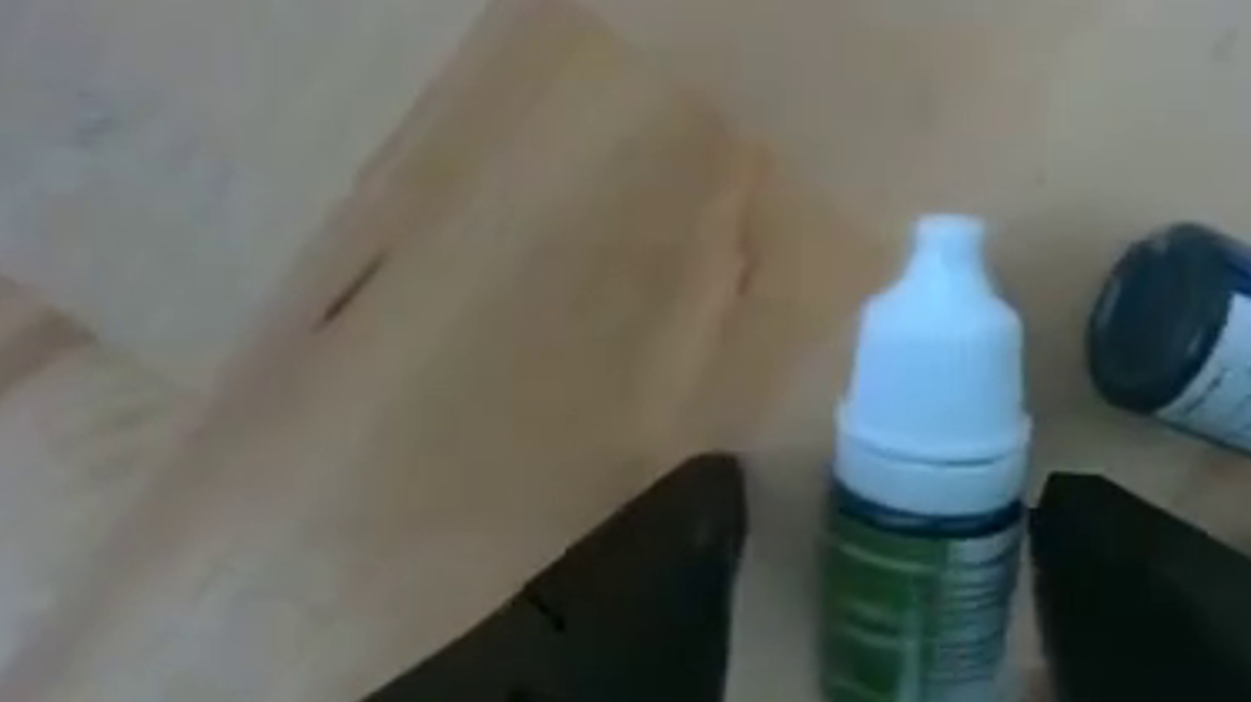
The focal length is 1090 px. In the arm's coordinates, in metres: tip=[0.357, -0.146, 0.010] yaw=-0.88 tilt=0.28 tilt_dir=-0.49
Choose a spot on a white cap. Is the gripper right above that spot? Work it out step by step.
White cap: pixel (931, 412)
Spot straight below the gripper: (888, 507)
Error right in the image ≈ -0.001 m
Error up in the image ≈ 0.015 m
Image right, in the arm's axes = (cos(yaw), sin(yaw)) = (cos(-0.88), sin(-0.88)) = (0.637, -0.771)
Image up, in the arm's axes = (-sin(yaw), cos(yaw)) = (0.771, 0.637)
Move = error right × image right + error up × image up = -0.001 × (0.637, -0.771) + 0.015 × (0.771, 0.637) = (0.011, 0.010) m
Target = tip + move = (0.357, -0.146) + (0.011, 0.010) = (0.368, -0.136) m
Distance to move = √(0.011² + 0.010²) = 0.015 m
Lined up (within 0.02 m)? 0.015 < 0.02, so yes
